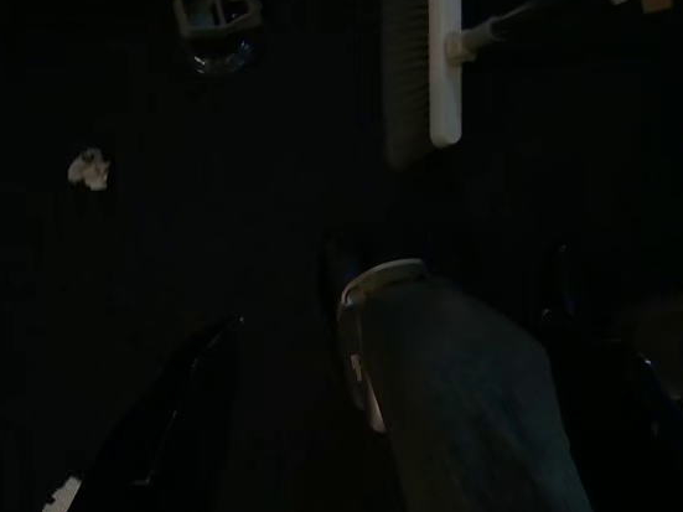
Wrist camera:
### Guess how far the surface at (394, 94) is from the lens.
approximately 547 mm

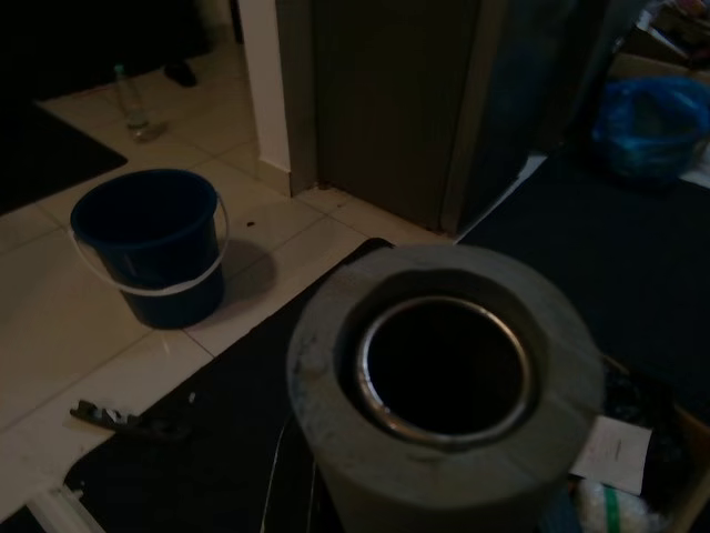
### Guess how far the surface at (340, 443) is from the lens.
approximately 75 mm

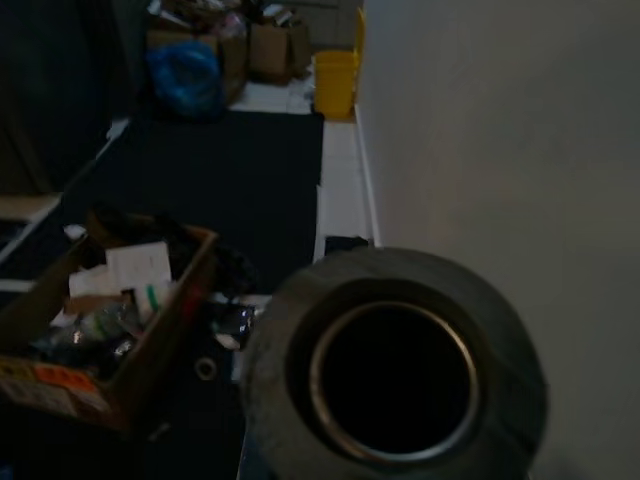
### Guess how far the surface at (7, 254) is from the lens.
approximately 1033 mm

